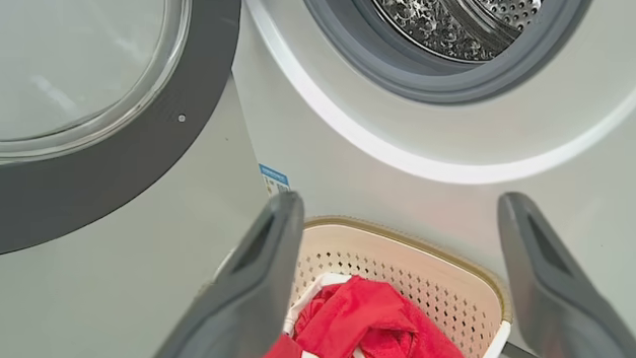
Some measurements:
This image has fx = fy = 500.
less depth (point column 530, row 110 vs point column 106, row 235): point column 530, row 110
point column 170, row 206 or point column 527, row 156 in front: point column 527, row 156
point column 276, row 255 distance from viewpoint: 9.1 centimetres
